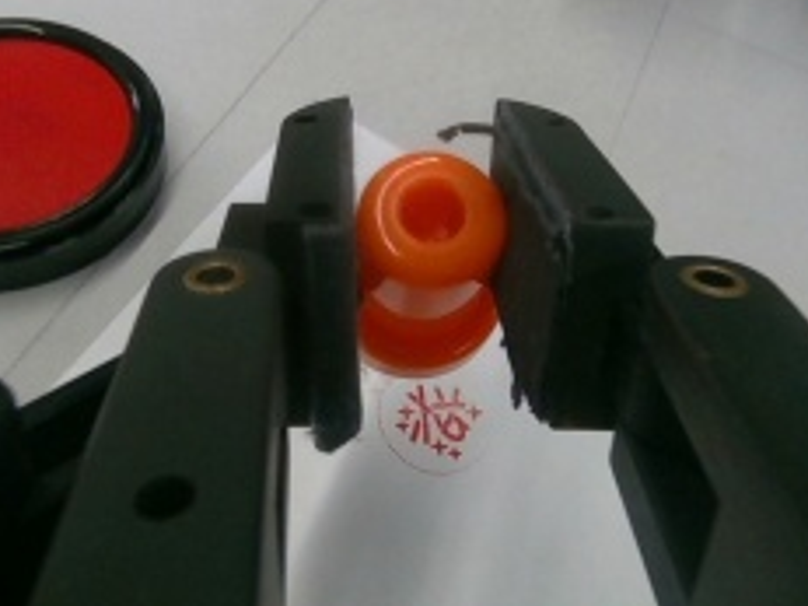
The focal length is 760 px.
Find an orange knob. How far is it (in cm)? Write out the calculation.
Location: (428, 215)
Endpoints: (431, 155), (431, 373)
Span in pixels = 373 - 155 = 218 px
True span: about 3.0 cm
Distance from the camera = focal length * true span / span in pixels = 760 * 3.0 / 218 = 10.5 cm
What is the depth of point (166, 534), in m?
0.05
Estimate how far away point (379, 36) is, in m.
0.21
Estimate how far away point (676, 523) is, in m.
0.07
